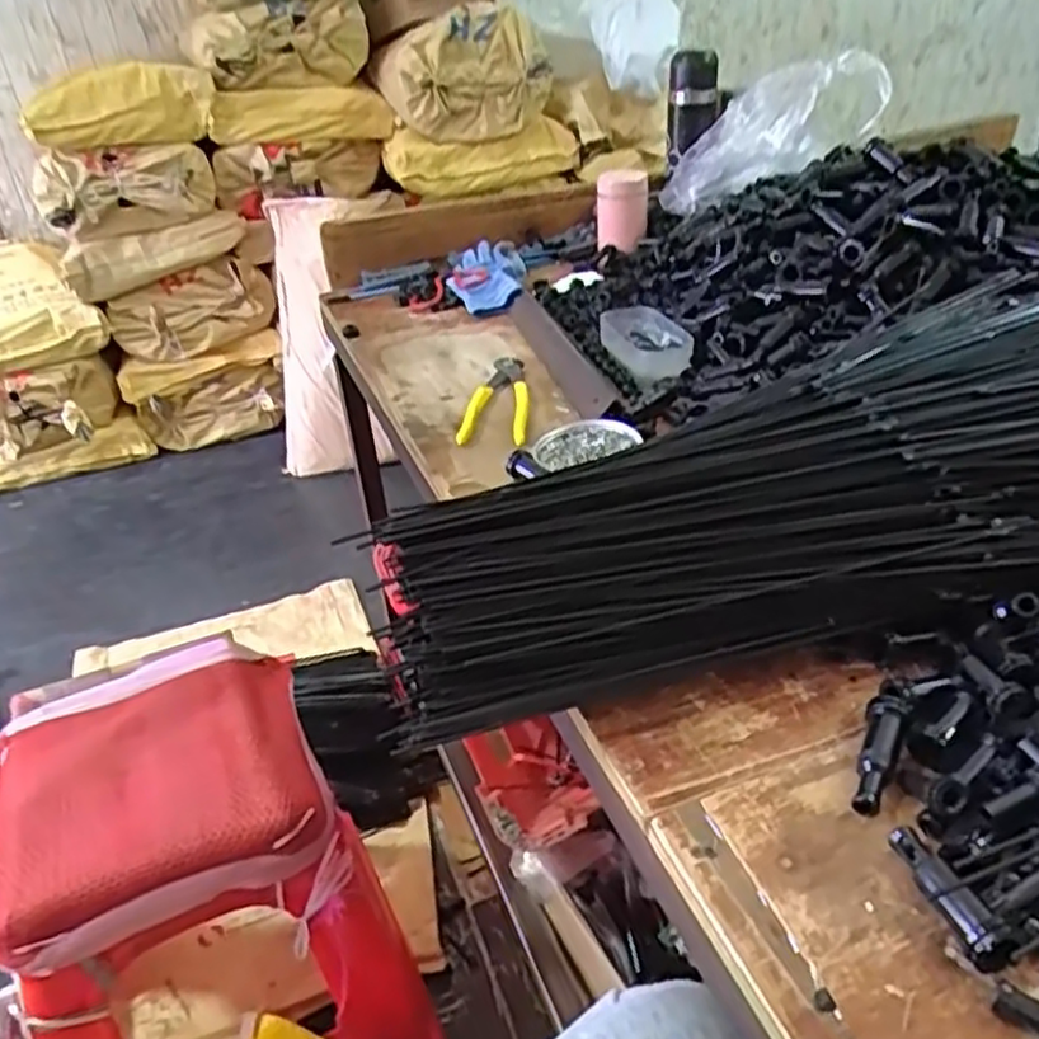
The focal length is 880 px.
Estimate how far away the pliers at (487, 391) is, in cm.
84.3
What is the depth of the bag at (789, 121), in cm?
108.5
